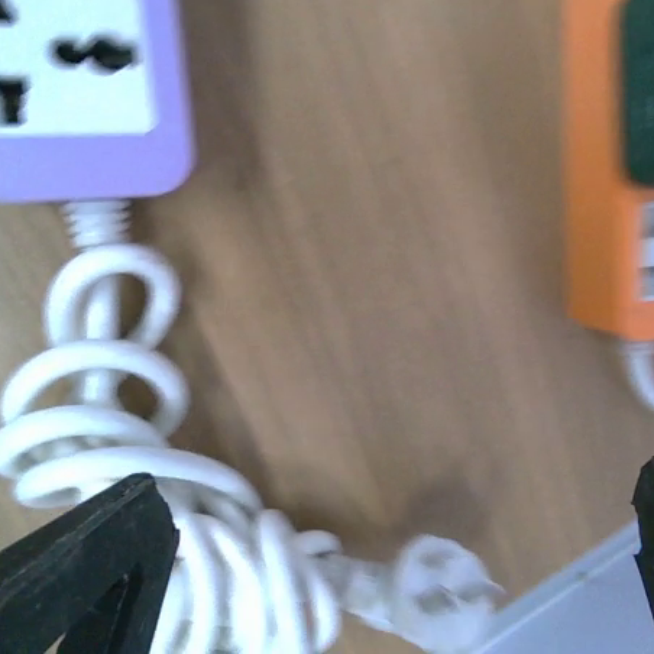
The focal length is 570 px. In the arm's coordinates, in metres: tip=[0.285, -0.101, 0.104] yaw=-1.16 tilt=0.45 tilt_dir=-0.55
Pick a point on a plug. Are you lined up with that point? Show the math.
Plug: at (62, 100)
Spot straight below the gripper: (292, 354)
Error right in the image ≈ -0.053 m
Error up in the image ≈ 0.072 m
Image right, in the arm's axes = (cos(yaw), sin(yaw)) = (cos(-1.16), sin(-1.16)) = (0.399, -0.917)
Image up, in the arm's axes = (-sin(yaw), cos(yaw)) = (0.917, 0.399)
Move = error right × image right + error up × image up = -0.053 × (0.399, -0.917) + 0.072 × (0.917, 0.399) = (0.045, 0.077) m
New position = tip + move = (0.285, -0.101) + (0.045, 0.077) = (0.330, -0.024) m
Distance to move = √(0.045² + 0.077²) = 0.089 m
Lined up (within 0.02 m)? 0.089 ≥ 0.02, so no
